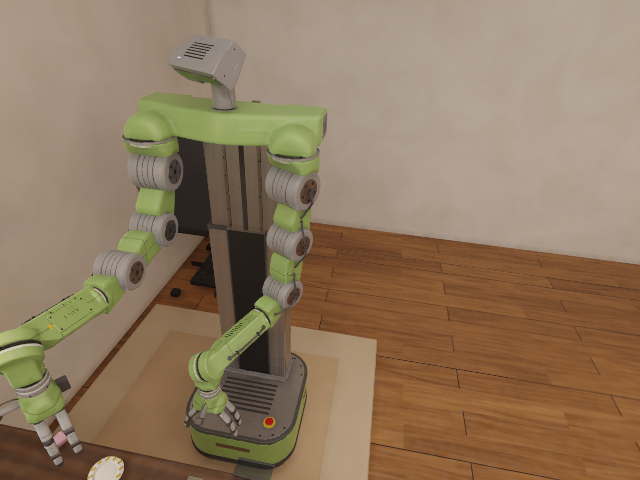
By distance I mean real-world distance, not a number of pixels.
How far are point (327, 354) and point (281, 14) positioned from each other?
225.5cm

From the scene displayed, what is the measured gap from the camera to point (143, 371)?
2.011 metres

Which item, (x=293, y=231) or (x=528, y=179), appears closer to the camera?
(x=293, y=231)

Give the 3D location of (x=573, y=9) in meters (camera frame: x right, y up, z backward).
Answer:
(1.545, 1.405, -2.362)

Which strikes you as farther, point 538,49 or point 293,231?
point 538,49

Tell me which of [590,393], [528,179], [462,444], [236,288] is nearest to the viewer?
[236,288]

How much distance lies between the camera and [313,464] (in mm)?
1655

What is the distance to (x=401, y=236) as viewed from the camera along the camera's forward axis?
333.3 centimetres

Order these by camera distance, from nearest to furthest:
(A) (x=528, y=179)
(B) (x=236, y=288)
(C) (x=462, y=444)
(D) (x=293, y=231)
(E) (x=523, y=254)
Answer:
(D) (x=293, y=231) → (B) (x=236, y=288) → (C) (x=462, y=444) → (A) (x=528, y=179) → (E) (x=523, y=254)

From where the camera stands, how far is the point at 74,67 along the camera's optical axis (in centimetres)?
163.8

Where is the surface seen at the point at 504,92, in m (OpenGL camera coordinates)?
(1.267, 1.013, -2.662)

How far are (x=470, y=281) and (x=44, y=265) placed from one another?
2.570 meters

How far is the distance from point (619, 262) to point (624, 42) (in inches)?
66.40

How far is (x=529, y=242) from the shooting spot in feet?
10.518

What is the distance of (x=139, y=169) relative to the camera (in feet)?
3.416

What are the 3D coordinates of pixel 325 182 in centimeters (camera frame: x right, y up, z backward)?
(4.6, 48.1, -324.2)

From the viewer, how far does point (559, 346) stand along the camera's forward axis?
2336 mm

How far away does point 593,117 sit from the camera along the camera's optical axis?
2.647 meters

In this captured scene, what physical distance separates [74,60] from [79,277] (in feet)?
3.147

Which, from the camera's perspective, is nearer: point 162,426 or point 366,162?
point 162,426

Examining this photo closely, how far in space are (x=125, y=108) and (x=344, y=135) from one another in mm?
1569

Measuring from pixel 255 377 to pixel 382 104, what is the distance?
2.093m

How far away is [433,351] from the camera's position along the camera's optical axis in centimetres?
225.4
